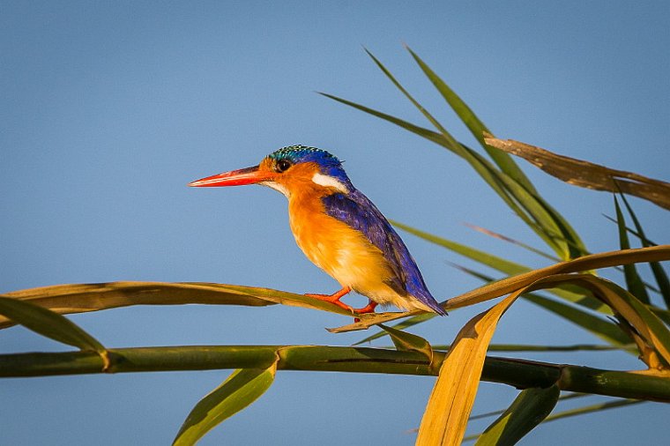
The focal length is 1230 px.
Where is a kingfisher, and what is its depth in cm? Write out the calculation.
Pixel: (338, 228)
Edge pixels: (263, 159), (442, 315)
Size in pixels = sqrt((442 - 263)^2 + (315 - 159)^2) = 237 px
Physical size ≈ 9.8 cm
Distance from the camera = focal length * physical size / size in pixels = 1230 * 9.8 / 237 = 50.9 cm
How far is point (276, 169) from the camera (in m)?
0.569
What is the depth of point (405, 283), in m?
0.478
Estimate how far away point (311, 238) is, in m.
0.511
